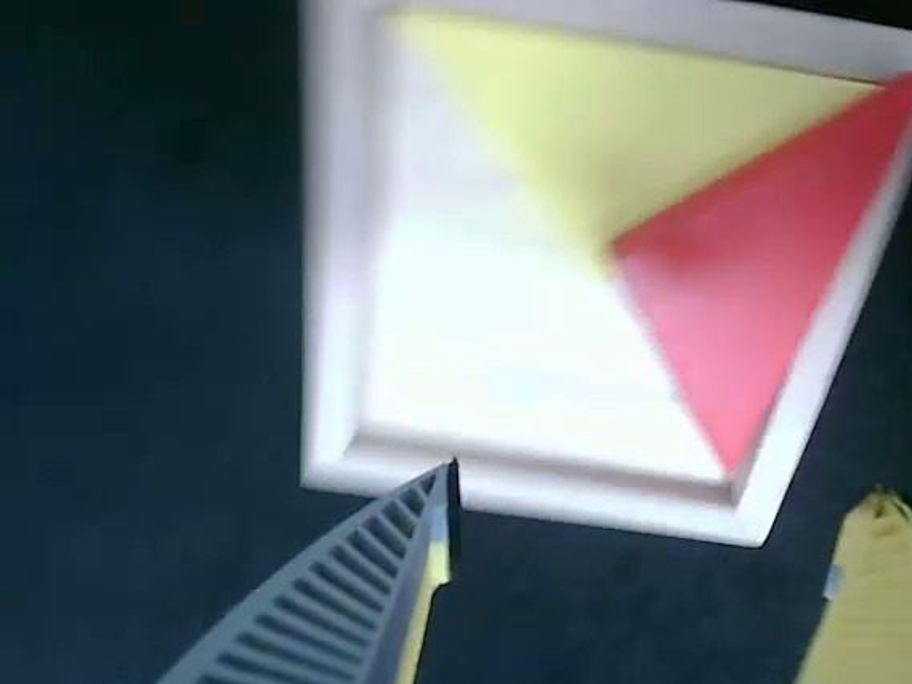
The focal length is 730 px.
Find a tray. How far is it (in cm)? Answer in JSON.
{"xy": [329, 321], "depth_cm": 17.2}
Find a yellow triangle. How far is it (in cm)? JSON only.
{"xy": [641, 128], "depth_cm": 15.0}
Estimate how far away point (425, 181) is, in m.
0.157
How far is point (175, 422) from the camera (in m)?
0.191
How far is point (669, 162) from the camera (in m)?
0.154
